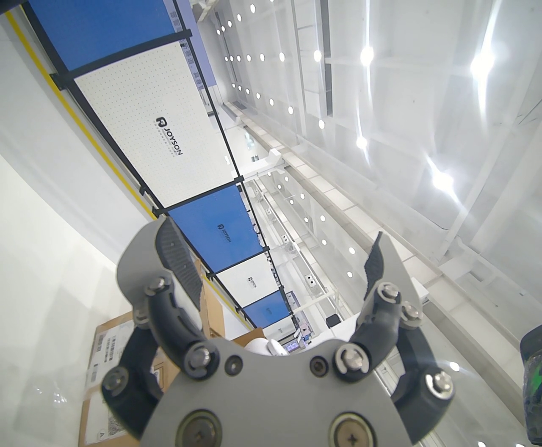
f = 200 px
Please verify whether the lens is less than 3.7 metres from the point at (x=221, y=200).
Yep

the point at (x=60, y=166) or the point at (x=92, y=103) nearer to camera
The point at (x=60, y=166)

Estimate the camera's range to the point at (x=318, y=315).
Approximately 5.79 metres

Find the depth of the point at (x=224, y=206).
Approximately 2.77 metres

Which object lies further away from the lens, the point at (x=199, y=109) or the point at (x=232, y=192)?
The point at (x=232, y=192)

how far between the point at (x=60, y=166) and the point at (x=92, y=103)
Approximately 0.83 metres

